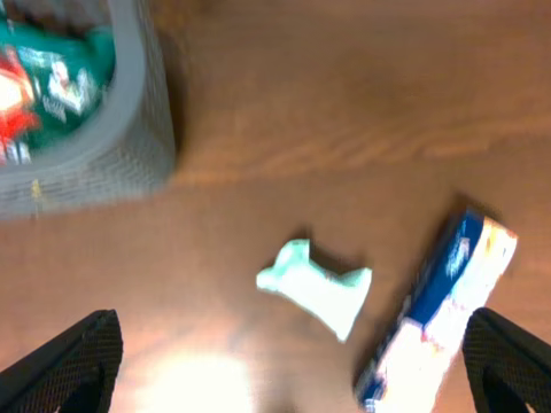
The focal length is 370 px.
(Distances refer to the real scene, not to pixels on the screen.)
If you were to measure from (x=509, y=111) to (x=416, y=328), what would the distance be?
0.342m

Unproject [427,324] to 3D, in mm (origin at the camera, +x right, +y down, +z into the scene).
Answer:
(175, 135, 417)

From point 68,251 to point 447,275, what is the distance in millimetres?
474

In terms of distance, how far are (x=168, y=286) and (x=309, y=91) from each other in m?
0.325

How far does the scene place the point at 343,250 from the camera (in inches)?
19.18

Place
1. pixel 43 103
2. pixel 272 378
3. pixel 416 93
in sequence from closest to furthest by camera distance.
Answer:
pixel 43 103 < pixel 272 378 < pixel 416 93

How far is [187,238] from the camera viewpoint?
19.45 inches

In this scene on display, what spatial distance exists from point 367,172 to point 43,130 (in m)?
0.393

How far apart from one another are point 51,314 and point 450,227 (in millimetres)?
521

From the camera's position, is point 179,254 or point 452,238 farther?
point 179,254

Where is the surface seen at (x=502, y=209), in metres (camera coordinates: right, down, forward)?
(0.312, 0.004, 0.492)

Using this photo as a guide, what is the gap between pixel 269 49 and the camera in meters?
0.534

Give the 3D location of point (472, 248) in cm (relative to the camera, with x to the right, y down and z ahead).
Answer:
(23.5, 5.0, 42.9)

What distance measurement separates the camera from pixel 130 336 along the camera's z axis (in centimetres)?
47.6

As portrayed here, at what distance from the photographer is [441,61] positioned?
1.732 feet

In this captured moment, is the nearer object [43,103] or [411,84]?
[43,103]

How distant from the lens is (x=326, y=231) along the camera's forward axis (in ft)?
1.613

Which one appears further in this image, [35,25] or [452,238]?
[35,25]

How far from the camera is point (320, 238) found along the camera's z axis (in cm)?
49.1

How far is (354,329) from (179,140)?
0.341 m

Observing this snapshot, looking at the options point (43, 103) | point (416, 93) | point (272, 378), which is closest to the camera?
point (43, 103)

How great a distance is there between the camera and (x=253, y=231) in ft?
1.620

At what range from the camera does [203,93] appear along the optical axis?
0.525 metres
